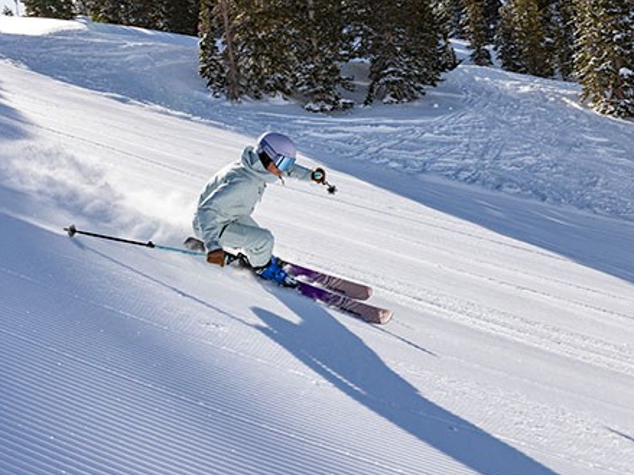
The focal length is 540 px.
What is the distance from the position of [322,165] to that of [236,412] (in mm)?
10375

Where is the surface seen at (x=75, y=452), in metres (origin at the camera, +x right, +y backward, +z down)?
(-1.15, -2.63, 1.03)

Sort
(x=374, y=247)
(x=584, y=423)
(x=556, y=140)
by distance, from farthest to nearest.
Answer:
(x=556, y=140) → (x=374, y=247) → (x=584, y=423)

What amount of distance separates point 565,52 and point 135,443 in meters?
53.1

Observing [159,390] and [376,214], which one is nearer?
[159,390]

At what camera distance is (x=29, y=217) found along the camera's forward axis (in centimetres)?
588

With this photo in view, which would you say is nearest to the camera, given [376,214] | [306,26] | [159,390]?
[159,390]

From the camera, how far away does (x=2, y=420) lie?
2.73 metres

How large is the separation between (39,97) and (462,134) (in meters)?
12.9

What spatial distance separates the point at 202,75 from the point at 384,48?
7.81 metres

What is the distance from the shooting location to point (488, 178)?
14669 mm

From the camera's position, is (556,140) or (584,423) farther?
(556,140)

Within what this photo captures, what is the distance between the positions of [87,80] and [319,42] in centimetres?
908

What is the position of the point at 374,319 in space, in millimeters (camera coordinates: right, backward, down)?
(548, -5165, 779)

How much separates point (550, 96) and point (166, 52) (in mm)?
18364

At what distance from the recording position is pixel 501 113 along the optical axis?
21.5 meters

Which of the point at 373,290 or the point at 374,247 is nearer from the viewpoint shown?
the point at 373,290

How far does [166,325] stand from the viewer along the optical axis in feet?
13.8

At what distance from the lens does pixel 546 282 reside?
7338 millimetres

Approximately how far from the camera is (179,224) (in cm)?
690

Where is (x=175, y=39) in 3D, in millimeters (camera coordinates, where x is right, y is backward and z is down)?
(-8005, -30672, -11201)

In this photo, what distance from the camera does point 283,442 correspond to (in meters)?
3.12

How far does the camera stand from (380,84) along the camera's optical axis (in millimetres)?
23247
